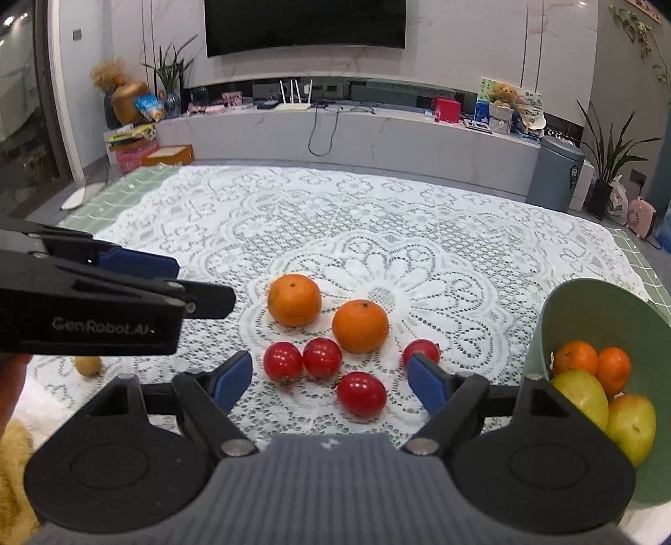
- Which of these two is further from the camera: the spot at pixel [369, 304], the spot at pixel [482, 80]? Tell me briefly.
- the spot at pixel [482, 80]
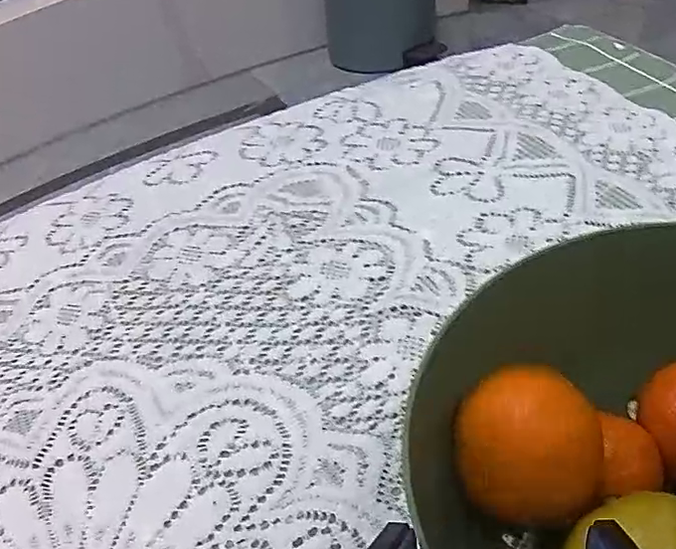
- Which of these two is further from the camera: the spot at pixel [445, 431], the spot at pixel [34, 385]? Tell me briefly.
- the spot at pixel [34, 385]
